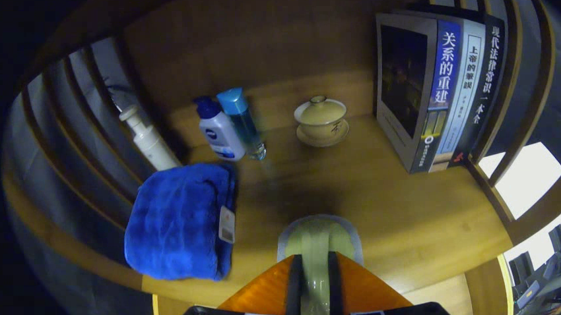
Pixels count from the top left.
> Would you say the worktop seen at (414, 217) lies more than 0.1 m from where the camera is? Reply YES or NO.
YES
> How far does the folded blue towel seen at (180, 230) lie from the point of view of this shot, in metres?
0.235 m
> What is the distance between the camera and the pump bottle seen at (147, 138), in metres?
0.322 m
> Is the surface at (207, 209) farther from the camera than the lidded tea bowl seen at (321, 120), or is it the other way around?
the lidded tea bowl seen at (321, 120)
> which one is more distant the surface at (416, 126) or the surface at (305, 124)
the surface at (305, 124)
